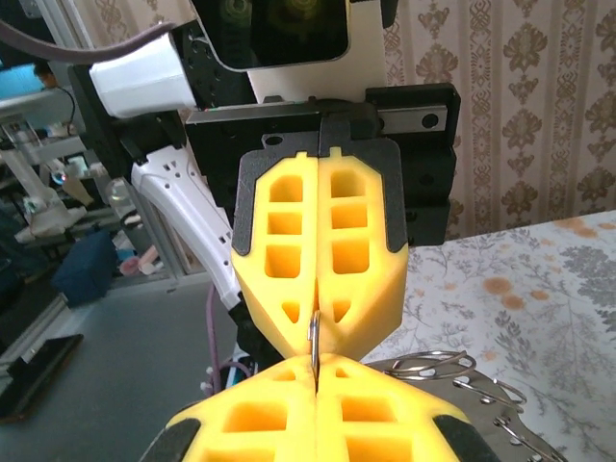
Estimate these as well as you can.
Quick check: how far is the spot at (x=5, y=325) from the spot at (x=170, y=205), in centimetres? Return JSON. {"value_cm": 114.4}
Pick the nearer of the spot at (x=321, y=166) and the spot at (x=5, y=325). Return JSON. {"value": "spot at (x=321, y=166)"}
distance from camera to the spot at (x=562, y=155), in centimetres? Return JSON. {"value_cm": 68.7}
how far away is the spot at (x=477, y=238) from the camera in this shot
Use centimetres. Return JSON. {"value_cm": 67.4}
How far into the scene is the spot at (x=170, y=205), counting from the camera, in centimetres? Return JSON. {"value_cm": 42.1}
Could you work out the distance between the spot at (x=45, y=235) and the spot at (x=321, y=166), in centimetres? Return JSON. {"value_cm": 128.7}
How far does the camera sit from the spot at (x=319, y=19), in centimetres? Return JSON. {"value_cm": 10.7}
